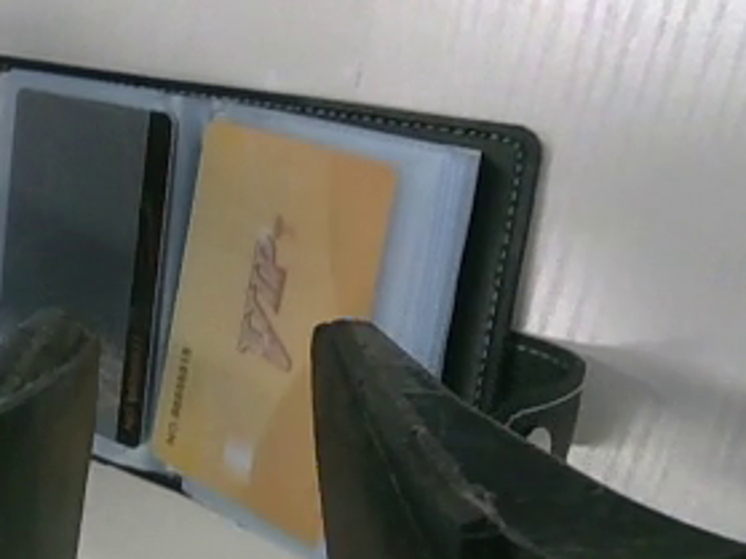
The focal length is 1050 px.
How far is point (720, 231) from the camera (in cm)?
19.4
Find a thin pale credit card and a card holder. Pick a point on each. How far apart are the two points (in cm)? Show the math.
Thin pale credit card: at (292, 215), depth ≈ 23.8 cm
Card holder: at (512, 375), depth ≈ 21.6 cm
Gap across the image ≈ 5.5 cm
Depth gap = 23.8 - 21.6 = 2.2 cm
Straight-line distance = sqrt(gap across the image^2 + depth gap^2) = sqrt(5.5^2 + 2.2^2) = 5.9 cm
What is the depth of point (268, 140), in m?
0.241
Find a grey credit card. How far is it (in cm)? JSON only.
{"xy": [92, 161], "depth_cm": 27.3}
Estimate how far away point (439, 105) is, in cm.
22.6
